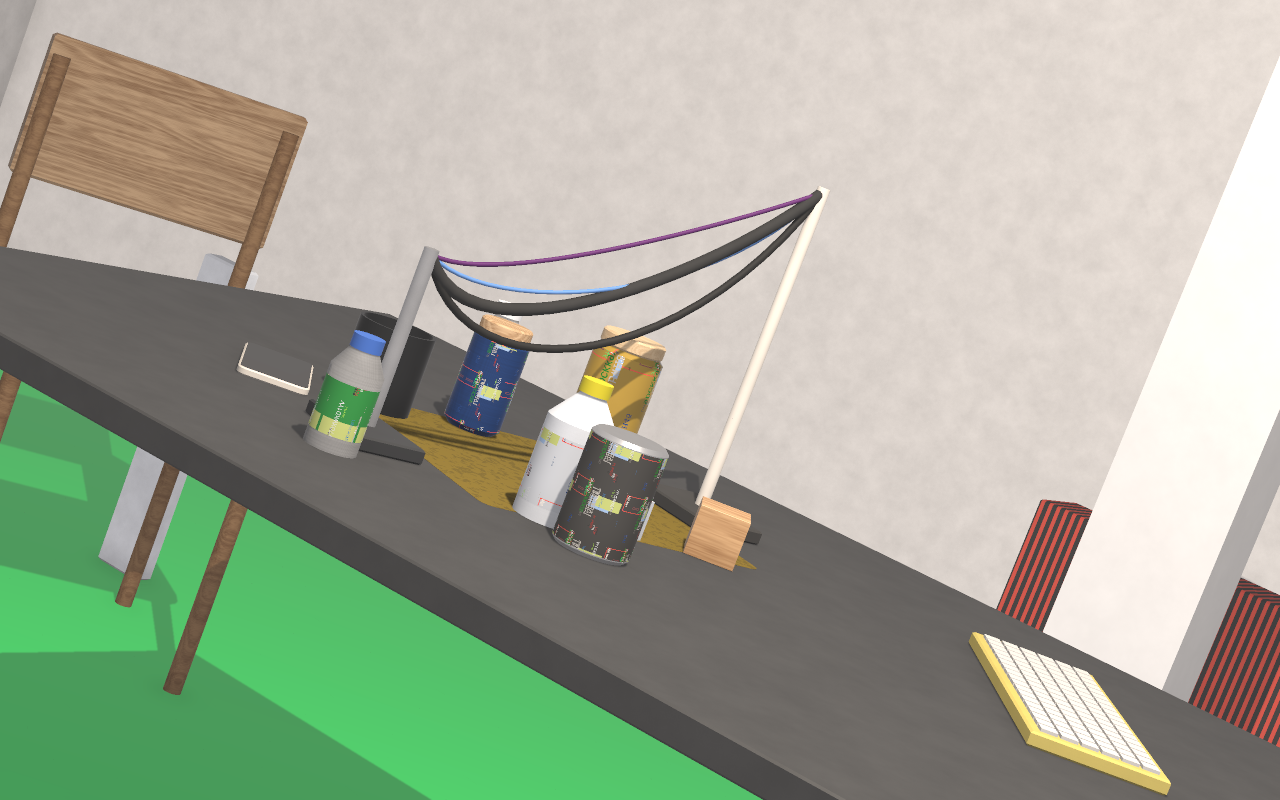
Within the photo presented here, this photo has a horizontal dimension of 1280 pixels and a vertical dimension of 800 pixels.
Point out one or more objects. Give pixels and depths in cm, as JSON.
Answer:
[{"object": "cube", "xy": [717, 533], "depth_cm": 238.5}, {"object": "bottle", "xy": [347, 397], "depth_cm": 222.4}]

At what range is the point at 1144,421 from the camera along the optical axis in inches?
142.19

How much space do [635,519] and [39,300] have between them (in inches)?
25.62

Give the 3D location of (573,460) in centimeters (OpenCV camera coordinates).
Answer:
(-6.0, 5.5, 226.2)

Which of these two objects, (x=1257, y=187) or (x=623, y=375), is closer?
(x=623, y=375)

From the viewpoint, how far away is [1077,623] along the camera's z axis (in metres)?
3.64

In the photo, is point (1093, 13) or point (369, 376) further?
point (1093, 13)

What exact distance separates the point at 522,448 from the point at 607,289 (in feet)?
0.83

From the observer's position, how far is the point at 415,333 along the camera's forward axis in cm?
256.5

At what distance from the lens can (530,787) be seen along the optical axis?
3931 millimetres

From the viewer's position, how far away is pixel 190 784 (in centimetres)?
338.5

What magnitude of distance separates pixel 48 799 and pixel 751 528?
3.619 feet

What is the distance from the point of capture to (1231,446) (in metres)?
3.54

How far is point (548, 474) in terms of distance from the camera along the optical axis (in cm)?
226.7

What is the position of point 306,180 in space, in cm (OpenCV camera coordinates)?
(-87.1, -57.4, 650.0)

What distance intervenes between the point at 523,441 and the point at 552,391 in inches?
142.16

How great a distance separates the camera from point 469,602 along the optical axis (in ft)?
6.30

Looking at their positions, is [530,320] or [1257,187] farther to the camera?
[530,320]
